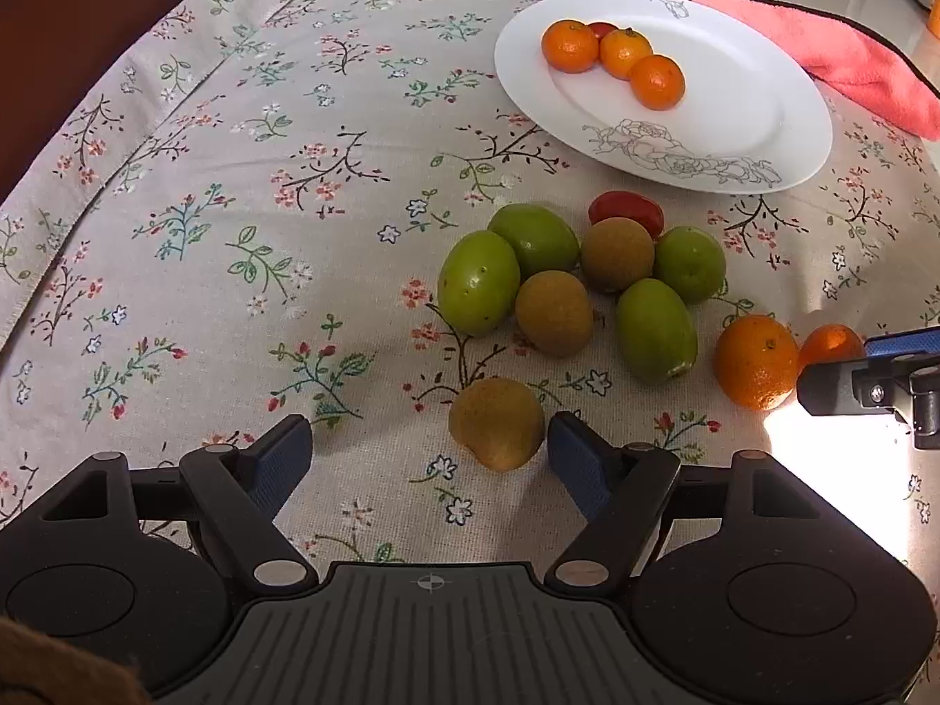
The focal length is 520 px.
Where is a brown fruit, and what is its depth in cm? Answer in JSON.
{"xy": [495, 418], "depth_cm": 14.7}
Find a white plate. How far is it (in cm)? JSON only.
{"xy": [751, 119], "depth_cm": 23.8}
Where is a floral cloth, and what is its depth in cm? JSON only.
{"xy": [223, 247], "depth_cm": 21.6}
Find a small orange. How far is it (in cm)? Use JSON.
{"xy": [756, 359], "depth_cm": 14.7}
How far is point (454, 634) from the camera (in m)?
0.051
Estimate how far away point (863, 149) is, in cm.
24.0
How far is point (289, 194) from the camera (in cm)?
23.1
